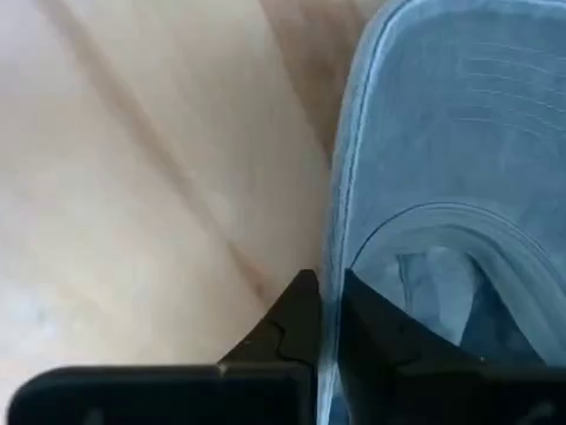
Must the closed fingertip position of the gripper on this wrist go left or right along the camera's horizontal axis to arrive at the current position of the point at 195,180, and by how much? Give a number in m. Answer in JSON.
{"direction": "left", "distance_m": 0.039}

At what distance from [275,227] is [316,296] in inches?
2.23

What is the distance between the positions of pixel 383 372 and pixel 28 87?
0.10m

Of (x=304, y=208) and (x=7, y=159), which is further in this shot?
(x=304, y=208)

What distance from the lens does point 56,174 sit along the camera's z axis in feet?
0.35

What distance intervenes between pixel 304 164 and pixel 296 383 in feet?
0.33

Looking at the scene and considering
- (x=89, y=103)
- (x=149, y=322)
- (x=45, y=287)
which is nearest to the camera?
(x=89, y=103)

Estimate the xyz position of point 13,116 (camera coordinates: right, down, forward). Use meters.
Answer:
(-0.068, -0.024, 0.096)

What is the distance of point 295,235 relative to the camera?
0.14 meters

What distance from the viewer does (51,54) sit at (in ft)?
0.30

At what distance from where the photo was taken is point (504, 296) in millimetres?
154

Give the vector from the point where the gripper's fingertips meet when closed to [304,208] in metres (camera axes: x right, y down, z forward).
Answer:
(-0.003, -0.022, 0.031)

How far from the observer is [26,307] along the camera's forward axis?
124 mm

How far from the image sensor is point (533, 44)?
0.410 ft

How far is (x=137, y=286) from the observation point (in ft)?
0.44

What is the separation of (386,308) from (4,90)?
103 mm

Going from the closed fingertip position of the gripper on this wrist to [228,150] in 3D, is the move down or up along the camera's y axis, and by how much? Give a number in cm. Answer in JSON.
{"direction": "up", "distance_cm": 3.9}

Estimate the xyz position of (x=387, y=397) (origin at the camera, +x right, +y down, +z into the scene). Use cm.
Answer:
(1.7, 2.9, 6.0)

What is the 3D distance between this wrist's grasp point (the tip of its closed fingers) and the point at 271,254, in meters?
0.04

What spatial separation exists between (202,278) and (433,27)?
0.11 m

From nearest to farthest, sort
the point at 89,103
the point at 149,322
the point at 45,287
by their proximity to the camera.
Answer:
1. the point at 89,103
2. the point at 45,287
3. the point at 149,322

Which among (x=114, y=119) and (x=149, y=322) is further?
(x=149, y=322)

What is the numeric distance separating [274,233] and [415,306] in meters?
0.07

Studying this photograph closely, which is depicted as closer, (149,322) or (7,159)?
(7,159)

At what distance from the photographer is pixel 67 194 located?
4.33 inches

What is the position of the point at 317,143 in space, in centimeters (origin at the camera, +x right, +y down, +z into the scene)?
(1.2, -2.3, 12.8)

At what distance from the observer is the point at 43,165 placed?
0.341 ft
